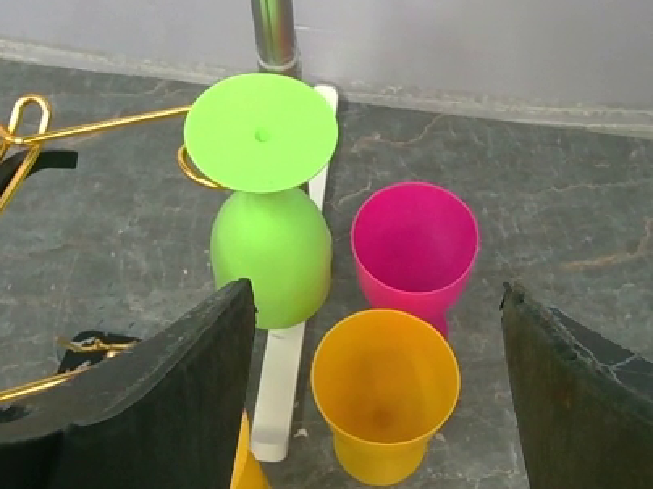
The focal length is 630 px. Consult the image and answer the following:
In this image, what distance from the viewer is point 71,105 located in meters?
0.70

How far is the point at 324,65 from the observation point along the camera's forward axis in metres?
0.65

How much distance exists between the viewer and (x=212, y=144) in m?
0.31

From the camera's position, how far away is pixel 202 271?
59.0 cm

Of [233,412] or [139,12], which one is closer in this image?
[233,412]

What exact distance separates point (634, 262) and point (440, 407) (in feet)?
0.97

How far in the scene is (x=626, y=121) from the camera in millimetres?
634

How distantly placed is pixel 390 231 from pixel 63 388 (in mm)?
375

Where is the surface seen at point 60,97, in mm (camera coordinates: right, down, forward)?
(-286, -160, 704)

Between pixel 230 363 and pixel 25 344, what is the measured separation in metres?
0.50

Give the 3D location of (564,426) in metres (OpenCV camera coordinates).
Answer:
(0.038, 0.029, 0.098)

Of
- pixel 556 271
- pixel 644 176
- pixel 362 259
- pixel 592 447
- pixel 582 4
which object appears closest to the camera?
pixel 592 447

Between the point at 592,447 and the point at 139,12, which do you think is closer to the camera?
the point at 592,447

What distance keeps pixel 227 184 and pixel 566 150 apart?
0.45 metres

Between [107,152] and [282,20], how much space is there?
38.7 cm

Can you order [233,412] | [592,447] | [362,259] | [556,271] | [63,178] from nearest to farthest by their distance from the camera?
[592,447]
[233,412]
[362,259]
[556,271]
[63,178]

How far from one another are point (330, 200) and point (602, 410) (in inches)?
21.37

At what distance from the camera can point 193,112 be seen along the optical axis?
0.32 metres

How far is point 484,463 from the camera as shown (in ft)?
1.61

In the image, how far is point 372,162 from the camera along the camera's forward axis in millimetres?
639

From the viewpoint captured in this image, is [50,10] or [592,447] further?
[50,10]

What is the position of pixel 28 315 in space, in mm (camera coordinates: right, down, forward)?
(-261, 62, 581)

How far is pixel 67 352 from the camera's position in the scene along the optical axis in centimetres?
54.1
